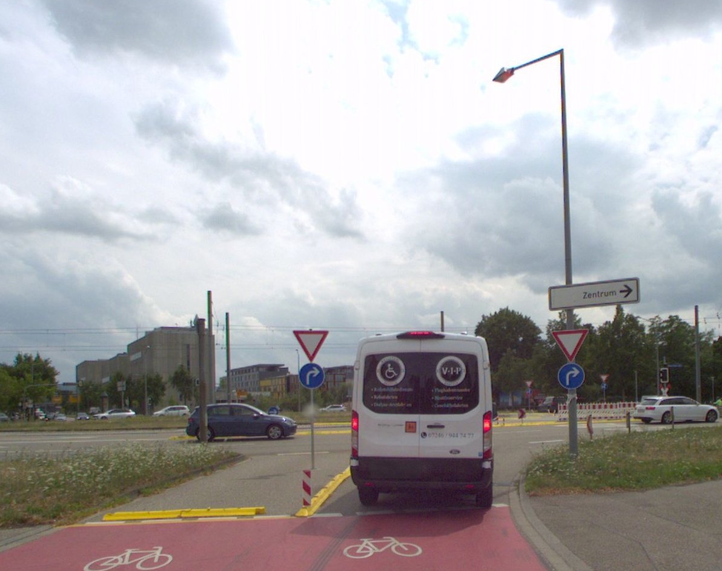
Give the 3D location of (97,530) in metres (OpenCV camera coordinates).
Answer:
(-3.20, 2.94, 7.01)

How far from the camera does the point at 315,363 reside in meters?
13.8

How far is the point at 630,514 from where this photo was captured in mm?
6978

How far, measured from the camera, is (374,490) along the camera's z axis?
27.6 feet

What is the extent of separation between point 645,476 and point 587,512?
10.2 ft

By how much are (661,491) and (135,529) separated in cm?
797

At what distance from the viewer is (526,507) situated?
7.99m

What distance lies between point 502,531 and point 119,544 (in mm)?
4316

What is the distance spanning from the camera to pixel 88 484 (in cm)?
909

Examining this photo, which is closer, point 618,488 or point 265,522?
point 265,522

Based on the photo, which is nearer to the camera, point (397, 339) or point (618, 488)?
point (397, 339)

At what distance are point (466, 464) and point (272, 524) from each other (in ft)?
8.65

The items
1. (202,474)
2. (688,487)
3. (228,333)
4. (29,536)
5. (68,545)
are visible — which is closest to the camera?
(68,545)

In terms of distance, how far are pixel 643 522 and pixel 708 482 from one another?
4.30m

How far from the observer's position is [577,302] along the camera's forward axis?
13.3 m

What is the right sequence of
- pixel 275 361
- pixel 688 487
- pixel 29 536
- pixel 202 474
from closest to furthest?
pixel 29 536, pixel 688 487, pixel 202 474, pixel 275 361

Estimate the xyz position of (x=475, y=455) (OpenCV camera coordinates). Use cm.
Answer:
(151, 219, 738)

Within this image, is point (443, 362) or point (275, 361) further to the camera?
point (275, 361)

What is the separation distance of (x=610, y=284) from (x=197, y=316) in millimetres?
10666

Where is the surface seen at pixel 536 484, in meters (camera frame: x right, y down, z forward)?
(3.02, 3.32, 9.43)

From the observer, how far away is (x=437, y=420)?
753 cm

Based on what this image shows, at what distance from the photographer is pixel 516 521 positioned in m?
6.91

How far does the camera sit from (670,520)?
21.5 ft
